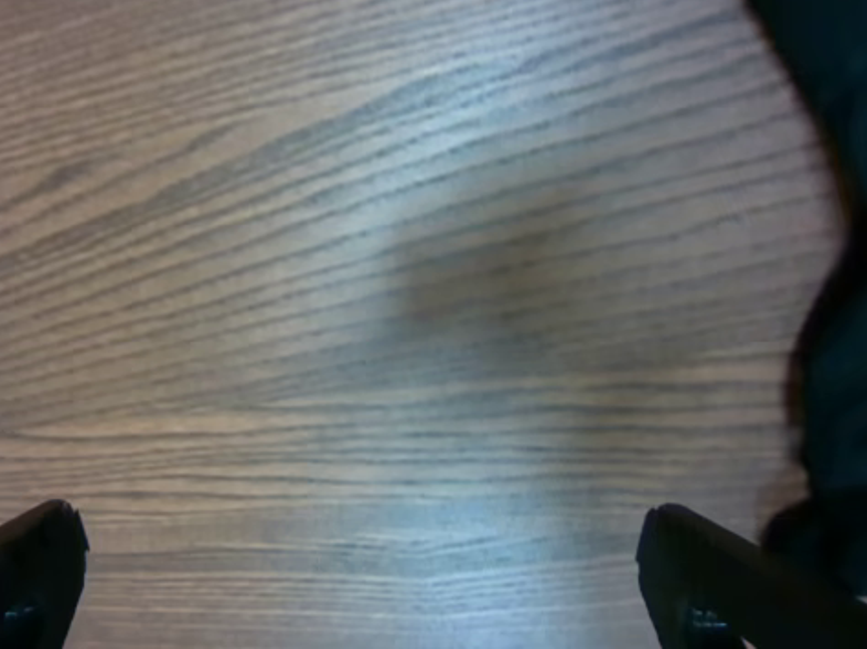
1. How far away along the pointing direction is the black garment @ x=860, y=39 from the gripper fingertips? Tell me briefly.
Roughly 13.0 centimetres.
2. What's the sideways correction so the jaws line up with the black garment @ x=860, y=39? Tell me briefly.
I'd say 15.3 centimetres to the right.
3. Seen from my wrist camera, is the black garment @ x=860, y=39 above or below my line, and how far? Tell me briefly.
Go 7.4 centimetres up.
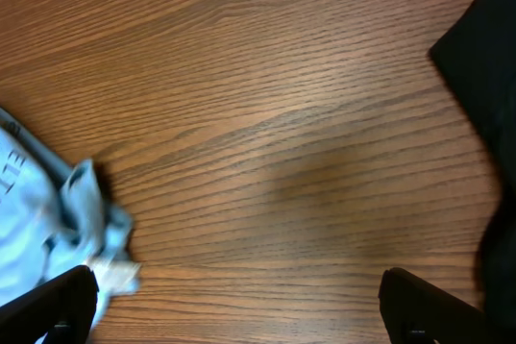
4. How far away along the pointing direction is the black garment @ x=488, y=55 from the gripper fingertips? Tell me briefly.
Roughly 14.0 centimetres.
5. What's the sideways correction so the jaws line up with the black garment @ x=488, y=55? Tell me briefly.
I'd say 16.1 centimetres to the right.
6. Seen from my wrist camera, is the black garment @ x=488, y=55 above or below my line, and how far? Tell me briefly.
Go 5.6 centimetres up.
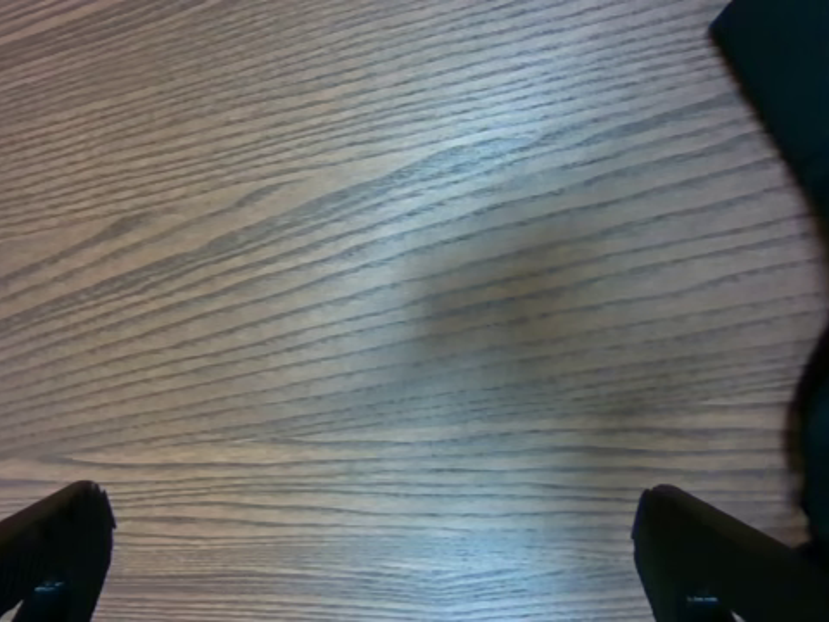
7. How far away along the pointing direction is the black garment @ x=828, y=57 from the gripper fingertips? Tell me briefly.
Roughly 13.6 centimetres.
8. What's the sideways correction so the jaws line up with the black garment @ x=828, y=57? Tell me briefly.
I'd say 15.4 centimetres to the right.
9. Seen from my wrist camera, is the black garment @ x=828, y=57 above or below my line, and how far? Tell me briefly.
Go 7.0 centimetres up.
